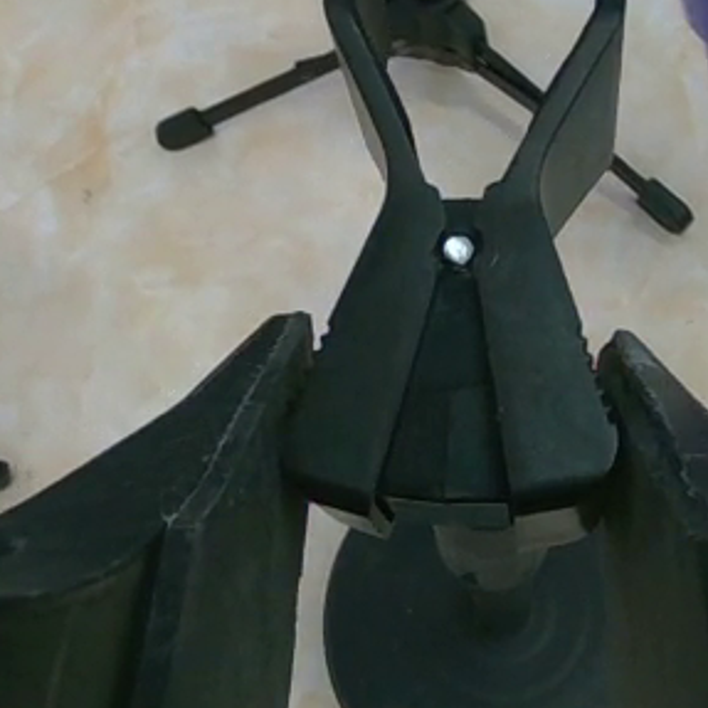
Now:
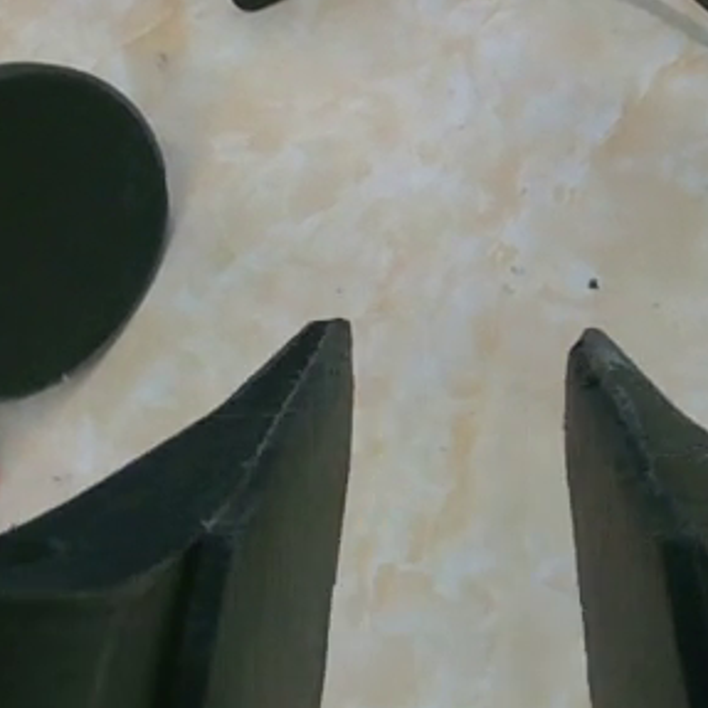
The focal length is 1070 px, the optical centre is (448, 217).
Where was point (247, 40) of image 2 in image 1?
[170, 178]
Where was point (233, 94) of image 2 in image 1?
[156, 231]
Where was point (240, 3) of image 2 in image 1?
[164, 143]
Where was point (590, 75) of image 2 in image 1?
hidden
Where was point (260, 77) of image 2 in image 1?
[183, 215]
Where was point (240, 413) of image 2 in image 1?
on the gripper
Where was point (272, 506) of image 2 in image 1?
on the gripper
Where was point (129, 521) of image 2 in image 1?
on the gripper
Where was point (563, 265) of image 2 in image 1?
hidden
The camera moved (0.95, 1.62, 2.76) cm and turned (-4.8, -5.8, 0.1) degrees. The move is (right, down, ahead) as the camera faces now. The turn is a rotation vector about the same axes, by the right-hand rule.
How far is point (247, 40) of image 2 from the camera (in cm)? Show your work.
Match in image 1: (170, 178)
Lens distortion: small
Corrected for the turn = (170, 178) rotated by (4.8, 5.8, -0.1) degrees = (282, 90)
Shift in y = 90 − 40 = 50 px
Pixels from centre = 90 − 217 = -127 px
Depth = (focal length × move down − pixels from centre × move ahead) ÷ shift = (1070 × 1.62 − (-127) × 2.76) ÷ 50 = (1733.4 − (-350.52)) ÷ 50 = 2083.92 ÷ 50 = 41.7 cm
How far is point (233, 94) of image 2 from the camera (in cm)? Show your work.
Match in image 1: (156, 231)
Lens distortion: small
Corrected for the turn = (156, 231) rotated by (4.8, 5.8, -0.1) degrees = (269, 142)
Shift in y = 142 − 94 = 48 px
Pixels from centre = 142 − 217 = -75 px
Depth = (focal length × move down − pixels from centre × move ahead) ÷ shift = (1070 × 1.62 − (-75) × 2.76) ÷ 48 = (1733.4 − (-207)) ÷ 48 = 1940.4 ÷ 48 = 40.4 cm
